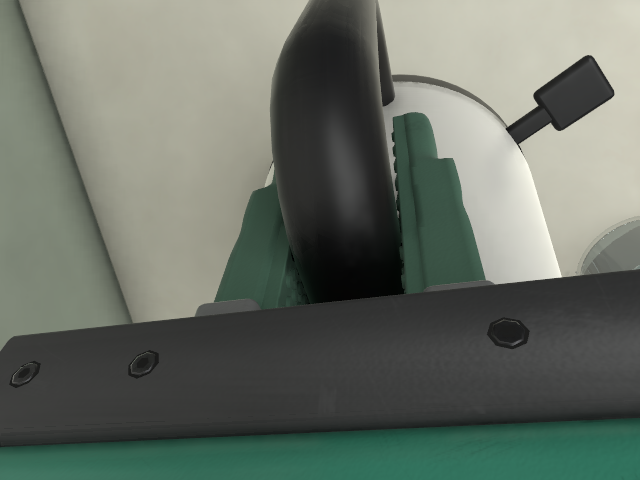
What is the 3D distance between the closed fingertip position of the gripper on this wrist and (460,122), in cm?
8.6

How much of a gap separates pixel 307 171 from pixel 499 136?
0.545 ft

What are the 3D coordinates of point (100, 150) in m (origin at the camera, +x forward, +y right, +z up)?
(0.415, -0.193, 0.079)

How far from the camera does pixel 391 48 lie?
347 millimetres

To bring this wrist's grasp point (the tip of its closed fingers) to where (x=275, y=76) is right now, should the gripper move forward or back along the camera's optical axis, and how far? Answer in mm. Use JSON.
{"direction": "back", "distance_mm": 50}

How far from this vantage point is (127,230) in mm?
441

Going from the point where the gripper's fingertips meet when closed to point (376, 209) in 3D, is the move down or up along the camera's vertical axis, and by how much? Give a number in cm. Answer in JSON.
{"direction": "down", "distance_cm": 2.2}

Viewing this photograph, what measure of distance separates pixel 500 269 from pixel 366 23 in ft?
0.265

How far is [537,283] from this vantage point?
6.3 cm

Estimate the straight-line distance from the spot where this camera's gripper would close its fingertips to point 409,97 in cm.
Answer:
9.1

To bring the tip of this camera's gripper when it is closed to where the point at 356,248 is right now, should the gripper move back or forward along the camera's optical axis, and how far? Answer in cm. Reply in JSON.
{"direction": "back", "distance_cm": 5.9}

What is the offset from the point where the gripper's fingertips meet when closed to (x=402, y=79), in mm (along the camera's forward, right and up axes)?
(95, 31, 55)

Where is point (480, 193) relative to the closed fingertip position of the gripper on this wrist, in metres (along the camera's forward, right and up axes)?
(0.023, 0.047, -0.011)

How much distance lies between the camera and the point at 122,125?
0.403 metres

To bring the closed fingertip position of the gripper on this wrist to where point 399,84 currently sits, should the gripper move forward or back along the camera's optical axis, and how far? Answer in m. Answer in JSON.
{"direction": "forward", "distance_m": 0.090}

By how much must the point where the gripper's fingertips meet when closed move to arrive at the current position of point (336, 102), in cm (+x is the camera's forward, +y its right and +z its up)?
(-6.1, -0.9, -0.2)

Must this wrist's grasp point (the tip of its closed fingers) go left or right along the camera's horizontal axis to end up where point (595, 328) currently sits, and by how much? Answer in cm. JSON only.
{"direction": "right", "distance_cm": 2.0}

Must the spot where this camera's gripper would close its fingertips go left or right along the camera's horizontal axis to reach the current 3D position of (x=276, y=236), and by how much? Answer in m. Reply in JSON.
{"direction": "left", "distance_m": 0.022}

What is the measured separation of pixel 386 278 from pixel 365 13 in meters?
0.071

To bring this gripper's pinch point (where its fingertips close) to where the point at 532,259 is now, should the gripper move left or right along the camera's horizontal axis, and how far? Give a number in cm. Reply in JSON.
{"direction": "right", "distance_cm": 5.9}
